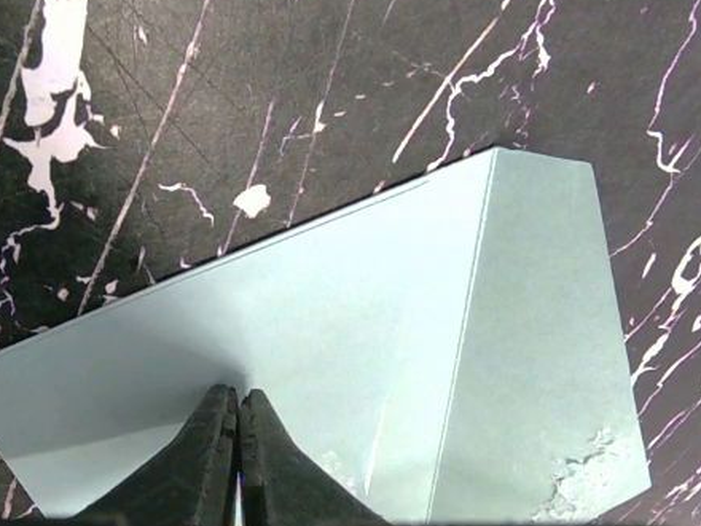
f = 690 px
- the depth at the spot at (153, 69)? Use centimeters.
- It's 9.4 centimeters away.
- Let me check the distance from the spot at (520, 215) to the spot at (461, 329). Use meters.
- That's roughly 0.033 meters.
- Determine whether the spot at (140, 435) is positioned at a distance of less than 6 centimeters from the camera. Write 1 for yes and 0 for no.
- 0
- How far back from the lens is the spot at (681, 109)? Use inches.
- It's roughly 6.8 inches from the lens.
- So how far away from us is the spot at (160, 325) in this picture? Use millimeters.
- 122 millimeters from the camera.
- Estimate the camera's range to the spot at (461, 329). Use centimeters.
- It's about 17.5 centimeters away.
